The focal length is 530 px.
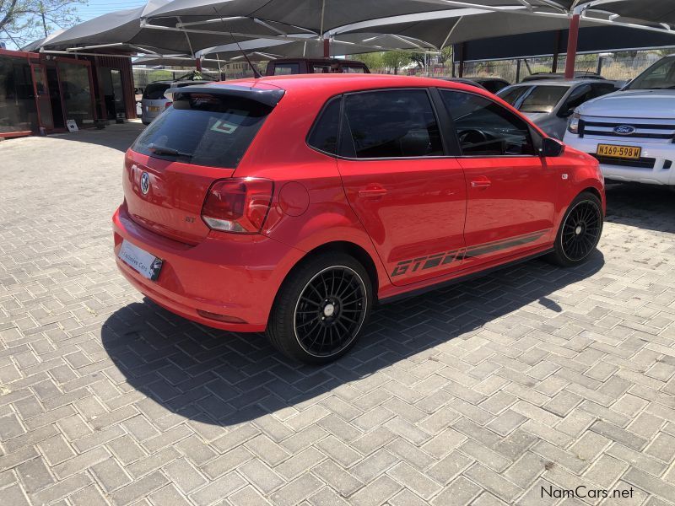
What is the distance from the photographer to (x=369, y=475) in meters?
2.43

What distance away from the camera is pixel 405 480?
240 cm

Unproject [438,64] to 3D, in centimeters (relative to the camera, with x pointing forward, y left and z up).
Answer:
(4391, -828, 1548)

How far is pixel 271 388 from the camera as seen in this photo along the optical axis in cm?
311

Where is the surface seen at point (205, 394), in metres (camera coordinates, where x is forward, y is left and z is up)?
(3.04, 0.75, -0.80)

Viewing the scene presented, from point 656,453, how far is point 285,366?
6.66 ft

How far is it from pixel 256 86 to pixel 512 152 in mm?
2135

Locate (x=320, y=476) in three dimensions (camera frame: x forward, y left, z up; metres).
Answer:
(2.42, 0.08, -1.01)

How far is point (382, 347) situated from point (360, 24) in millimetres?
14039

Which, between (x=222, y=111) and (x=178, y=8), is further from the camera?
(x=178, y=8)

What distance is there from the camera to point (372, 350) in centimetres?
355

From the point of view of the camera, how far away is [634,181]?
660 cm

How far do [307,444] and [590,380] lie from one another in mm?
1753

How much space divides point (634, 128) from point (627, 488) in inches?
214

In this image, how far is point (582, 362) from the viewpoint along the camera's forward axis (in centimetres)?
339

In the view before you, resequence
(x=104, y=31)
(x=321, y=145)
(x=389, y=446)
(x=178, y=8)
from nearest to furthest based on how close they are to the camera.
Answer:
1. (x=389, y=446)
2. (x=321, y=145)
3. (x=178, y=8)
4. (x=104, y=31)

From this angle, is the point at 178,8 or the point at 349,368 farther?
the point at 178,8

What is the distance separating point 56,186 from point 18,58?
10083 mm

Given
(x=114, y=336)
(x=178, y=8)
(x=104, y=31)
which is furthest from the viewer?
(x=104, y=31)

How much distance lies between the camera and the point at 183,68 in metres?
39.7

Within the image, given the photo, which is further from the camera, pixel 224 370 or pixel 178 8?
pixel 178 8

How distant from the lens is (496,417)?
285 centimetres

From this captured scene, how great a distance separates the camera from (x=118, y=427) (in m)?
2.76
